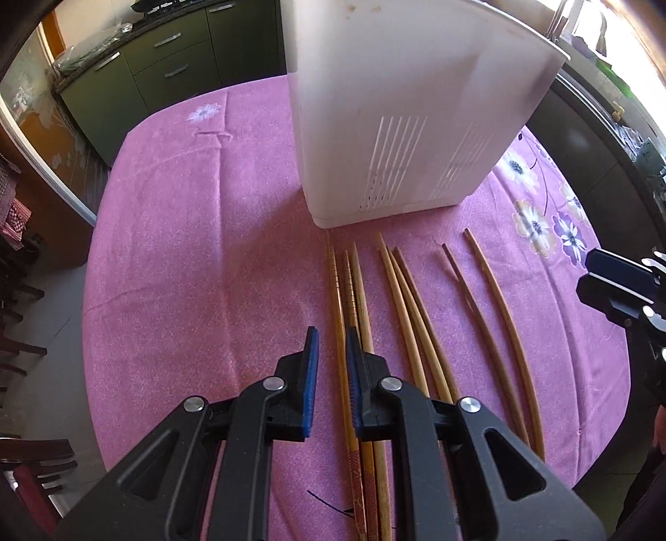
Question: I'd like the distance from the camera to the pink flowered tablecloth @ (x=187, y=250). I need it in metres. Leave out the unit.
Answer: 0.170

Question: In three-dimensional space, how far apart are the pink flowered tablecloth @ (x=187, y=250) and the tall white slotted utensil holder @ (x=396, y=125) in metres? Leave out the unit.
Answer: 0.161

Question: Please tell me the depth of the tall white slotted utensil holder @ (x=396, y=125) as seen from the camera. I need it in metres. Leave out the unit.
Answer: 0.097

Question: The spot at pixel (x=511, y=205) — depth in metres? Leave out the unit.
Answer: 0.200

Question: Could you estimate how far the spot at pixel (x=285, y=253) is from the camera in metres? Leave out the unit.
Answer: 0.172

